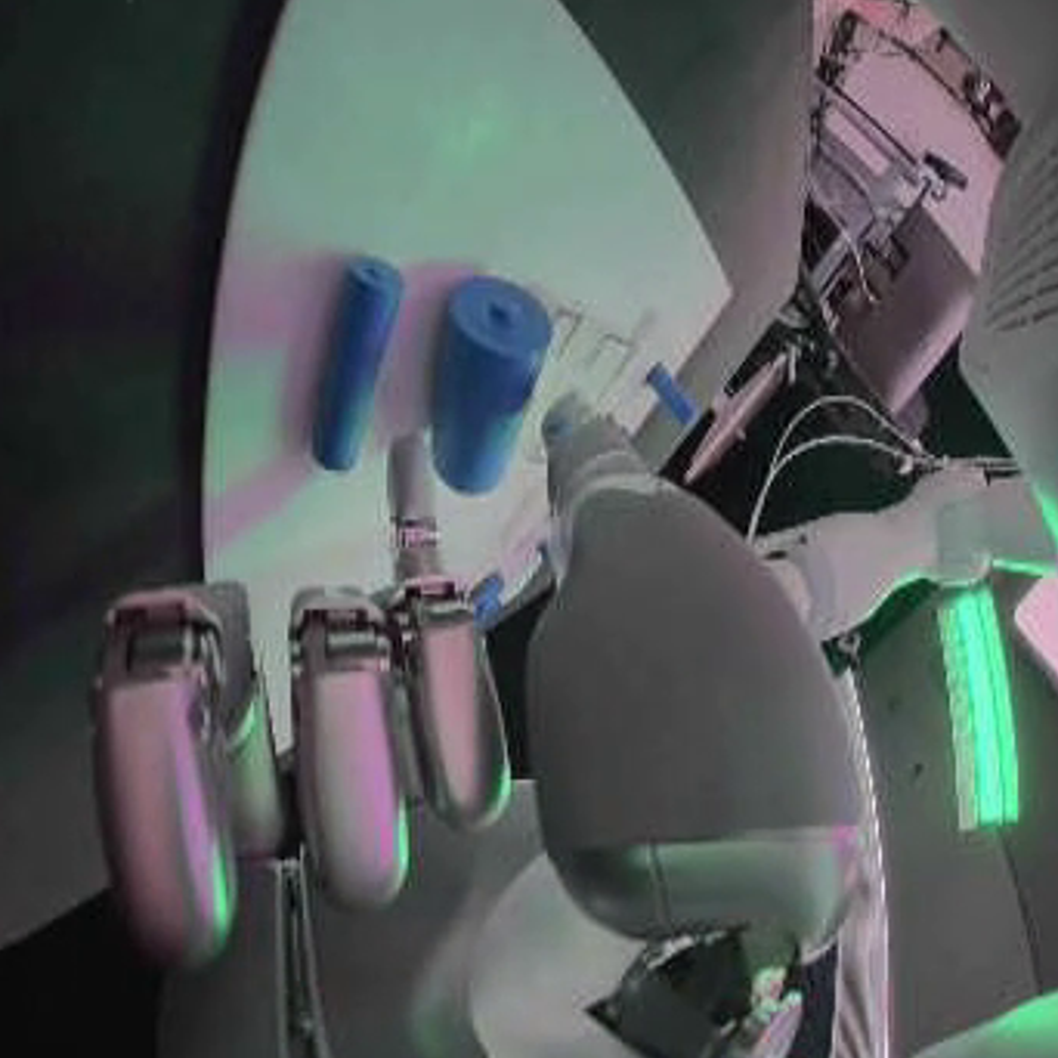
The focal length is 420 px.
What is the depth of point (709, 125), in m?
0.15
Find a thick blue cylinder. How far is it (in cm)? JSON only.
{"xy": [487, 385], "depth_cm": 12.2}
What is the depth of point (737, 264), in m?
0.29
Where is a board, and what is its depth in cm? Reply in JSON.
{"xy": [369, 143], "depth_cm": 7.4}
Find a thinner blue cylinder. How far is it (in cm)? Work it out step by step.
Pixel: (357, 360)
Edge pixels: (329, 471), (377, 260)
Span in the image = √((377 - 329)² + (471 - 260)²) = 216 px
Real span ≈ 5.0 cm
Distance = focal length × real span / span in the image = 420 × 5.0 / 216 = 9.7 cm
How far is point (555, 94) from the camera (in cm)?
9.4
